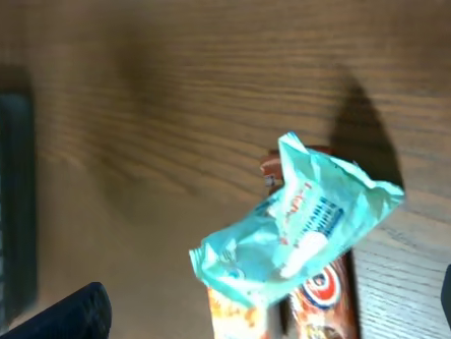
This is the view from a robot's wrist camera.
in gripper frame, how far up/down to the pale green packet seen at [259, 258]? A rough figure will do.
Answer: down by 2 in
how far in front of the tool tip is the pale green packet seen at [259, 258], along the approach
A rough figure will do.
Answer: 3 in
